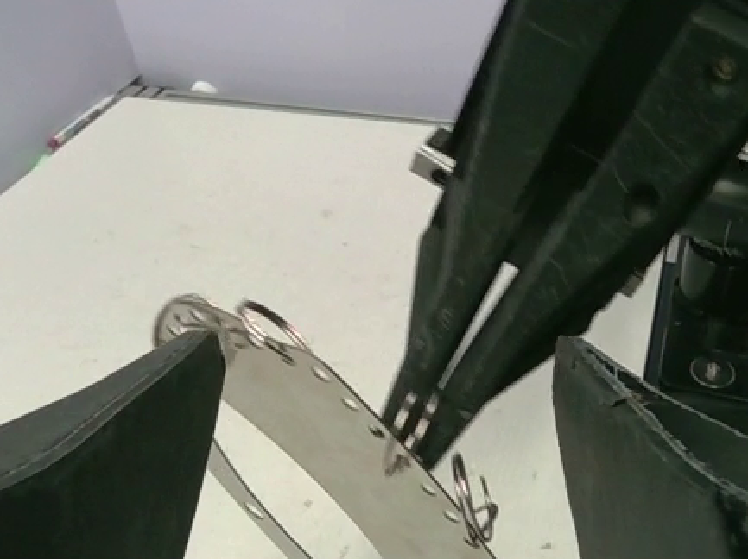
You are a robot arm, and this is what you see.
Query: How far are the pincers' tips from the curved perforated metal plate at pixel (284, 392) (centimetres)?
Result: 4.1 centimetres
